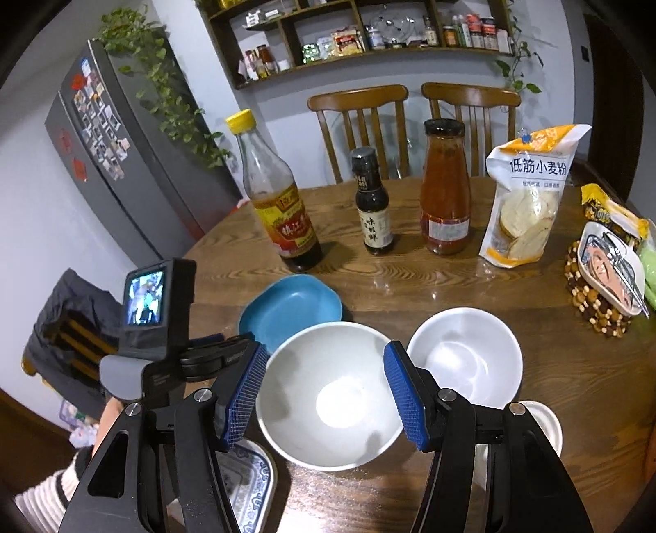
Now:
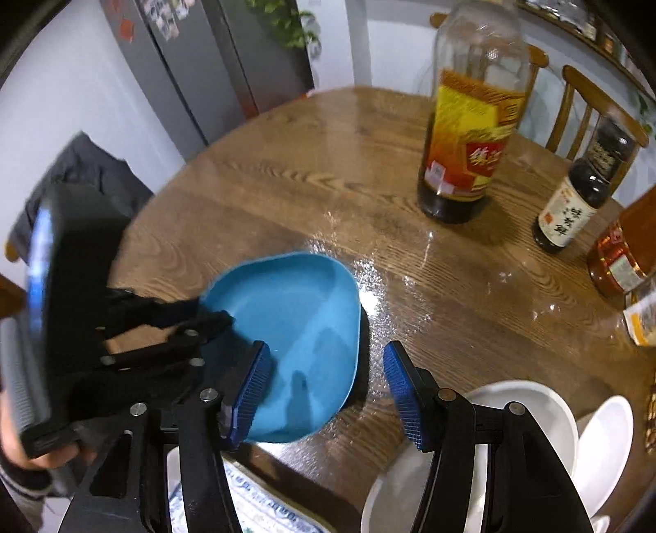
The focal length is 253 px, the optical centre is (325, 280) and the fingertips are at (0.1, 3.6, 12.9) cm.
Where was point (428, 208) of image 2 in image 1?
[290, 267]
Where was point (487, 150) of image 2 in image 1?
[288, 225]
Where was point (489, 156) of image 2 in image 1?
[292, 227]
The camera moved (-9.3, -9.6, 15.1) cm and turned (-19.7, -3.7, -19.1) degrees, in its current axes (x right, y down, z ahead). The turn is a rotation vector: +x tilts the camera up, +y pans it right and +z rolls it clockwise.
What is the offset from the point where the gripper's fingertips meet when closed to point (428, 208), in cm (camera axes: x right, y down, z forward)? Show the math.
In image 1: (290, 267)
Lens distortion: too large to triangulate
Estimated depth ~ 20.8 cm
Right of the camera ~ 9.2 cm
Down from the camera ~ -6.5 cm
Offset = (right, down, depth) - fingertips = (9.2, -6.5, 20.8) - (0.1, 3.6, 12.9) = (9.1, -10.1, 7.9) cm
Between the fingers? no
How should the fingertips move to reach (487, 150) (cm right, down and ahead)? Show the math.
In image 1: (288, 225)
Lens distortion: too large to triangulate
Estimated depth ~ 12.6 cm
Right of the camera ~ 10.7 cm
Down from the camera ~ -8.6 cm
Offset = (right, down, depth) - fingertips = (10.7, -8.6, 12.6) - (0.1, 3.6, 12.9) = (10.6, -12.2, -0.3) cm
Between the fingers? no
